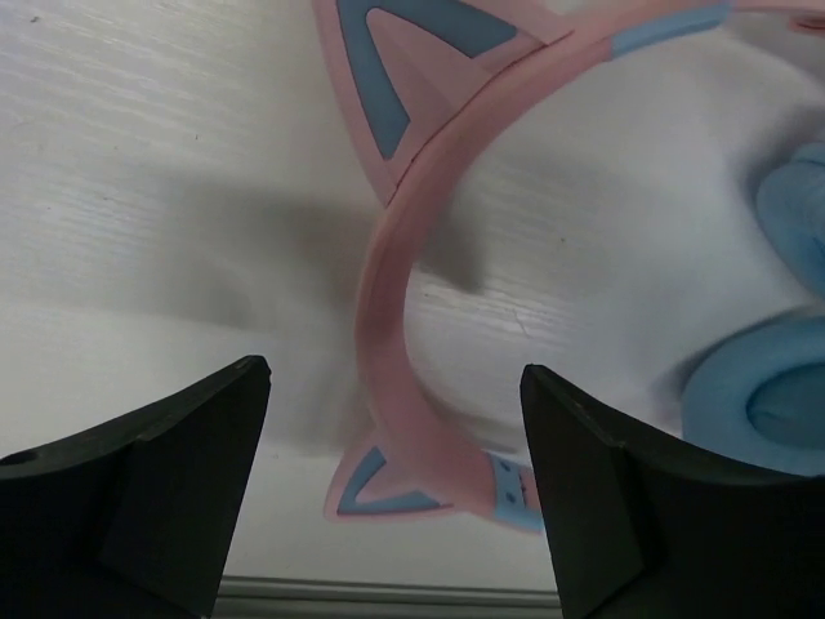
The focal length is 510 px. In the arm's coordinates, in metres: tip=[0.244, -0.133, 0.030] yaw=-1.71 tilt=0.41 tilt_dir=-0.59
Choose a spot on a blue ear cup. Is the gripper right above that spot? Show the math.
Blue ear cup: at (754, 396)
Going straight down, the gripper lands at: (388, 359)
Error right in the image ~ 0.128 m
Error up in the image ~ -0.023 m
Image right, in the arm's axes = (cos(yaw), sin(yaw)) = (cos(-1.71), sin(-1.71)) = (-0.139, -0.990)
Image up, in the arm's axes = (-sin(yaw), cos(yaw)) = (0.990, -0.139)
Move = error right * image right + error up * image up = 0.128 * (-0.139, -0.990) + (-0.023) * (0.990, -0.139) = (-0.041, -0.124) m
Goal = tip + move = (0.244, -0.133) + (-0.041, -0.124) = (0.203, -0.257) m
Length of the move = sqrt((-0.041)**2 + (-0.124)**2) = 0.131 m
Lined up (within 0.02 m)? 0.131 >= 0.02, so no
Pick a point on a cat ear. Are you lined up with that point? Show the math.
Cat ear: at (407, 61)
Going straight down, the gripper lands at: (388, 359)
Error right in the image ~ 0.005 m
Error up in the image ~ 0.082 m
Image right, in the arm's axes = (cos(yaw), sin(yaw)) = (cos(-1.71), sin(-1.71)) = (-0.139, -0.990)
Image up, in the arm's axes = (-sin(yaw), cos(yaw)) = (0.990, -0.139)
Move = error right * image right + error up * image up = 0.005 * (-0.139, -0.990) + 0.082 * (0.990, -0.139) = (0.080, -0.016) m
Goal = tip + move = (0.244, -0.133) + (0.080, -0.016) = (0.324, -0.149) m
Length of the move = sqrt(0.080**2 + (-0.016)**2) = 0.082 m
Lined up (within 0.02 m)? 0.082 >= 0.02, so no
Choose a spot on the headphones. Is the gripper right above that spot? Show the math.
Headphones: at (433, 76)
Going straight down, the gripper lands at: (388, 359)
Error right in the image ~ 0.010 m
Error up in the image ~ 0.079 m
Image right, in the arm's axes = (cos(yaw), sin(yaw)) = (cos(-1.71), sin(-1.71)) = (-0.139, -0.990)
Image up, in the arm's axes = (-sin(yaw), cos(yaw)) = (0.990, -0.139)
Move = error right * image right + error up * image up = 0.010 * (-0.139, -0.990) + 0.079 * (0.990, -0.139) = (0.077, -0.021) m
Goal = tip + move = (0.244, -0.133) + (0.077, -0.021) = (0.321, -0.154) m
Length of the move = sqrt(0.077**2 + (-0.021)**2) = 0.080 m
Lined up (within 0.02 m)? 0.080 >= 0.02, so no
